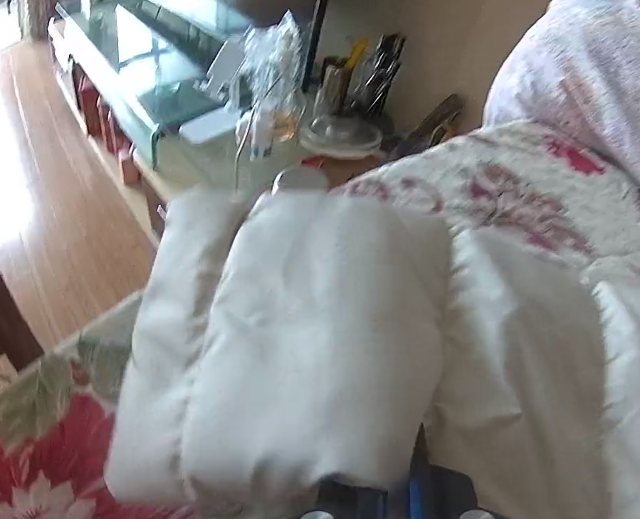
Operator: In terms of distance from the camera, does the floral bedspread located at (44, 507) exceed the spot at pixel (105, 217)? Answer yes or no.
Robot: No
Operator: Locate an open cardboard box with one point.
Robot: Open cardboard box not found
